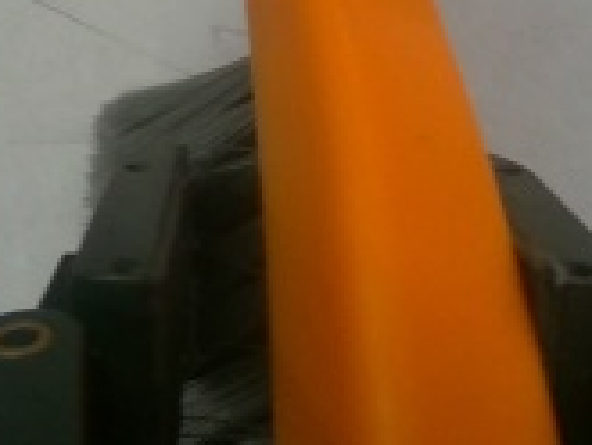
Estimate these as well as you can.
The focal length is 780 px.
The spot at pixel <439, 349> is at a depth of 0.075m.
The spot at pixel <536, 256> is at a depth of 0.081m.
The spot at pixel <73, 105> is at a depth of 0.156m.
The spot at pixel <557, 231> is at a depth of 0.084m.
The spot at pixel <77, 389> is at a depth of 0.063m.
